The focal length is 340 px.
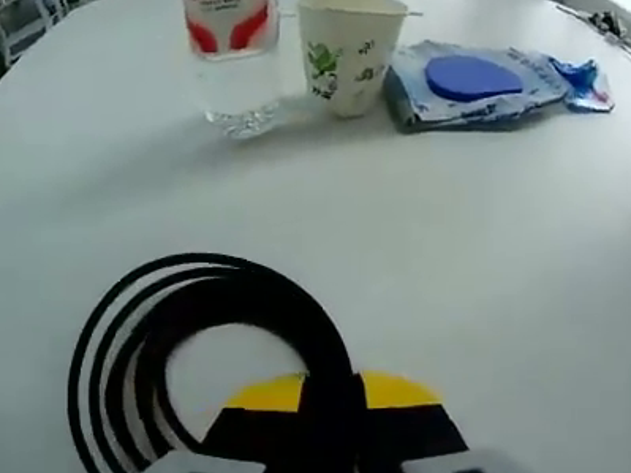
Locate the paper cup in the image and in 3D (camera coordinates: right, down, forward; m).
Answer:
(348, 48), at (0.019, -0.113, 0.178)

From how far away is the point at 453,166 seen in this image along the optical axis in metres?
0.200

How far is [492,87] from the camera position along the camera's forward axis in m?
0.241

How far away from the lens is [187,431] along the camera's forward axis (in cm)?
10.9

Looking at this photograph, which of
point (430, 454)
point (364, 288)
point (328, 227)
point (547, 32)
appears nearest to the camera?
point (430, 454)

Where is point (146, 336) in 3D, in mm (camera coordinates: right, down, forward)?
(-72, 42, 124)

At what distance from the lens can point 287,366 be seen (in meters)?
0.128

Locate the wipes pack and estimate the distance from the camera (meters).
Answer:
(473,87), 0.239 meters

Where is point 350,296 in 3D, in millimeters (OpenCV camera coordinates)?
(16, 27, 148)

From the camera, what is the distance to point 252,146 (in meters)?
0.207

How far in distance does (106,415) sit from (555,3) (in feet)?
5.673

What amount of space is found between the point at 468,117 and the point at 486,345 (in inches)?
6.68

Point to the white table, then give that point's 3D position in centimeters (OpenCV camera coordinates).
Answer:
(481, 247), at (8.9, 0.6, 16.4)

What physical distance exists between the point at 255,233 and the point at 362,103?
12.1cm

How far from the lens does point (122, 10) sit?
1.557ft

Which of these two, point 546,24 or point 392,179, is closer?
point 392,179

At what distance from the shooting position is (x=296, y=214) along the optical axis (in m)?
0.175

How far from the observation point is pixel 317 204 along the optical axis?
17.9cm

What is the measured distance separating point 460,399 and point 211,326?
4.39 inches

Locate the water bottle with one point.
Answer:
(231, 0)

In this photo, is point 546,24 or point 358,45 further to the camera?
point 546,24

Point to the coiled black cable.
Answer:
(198,356)
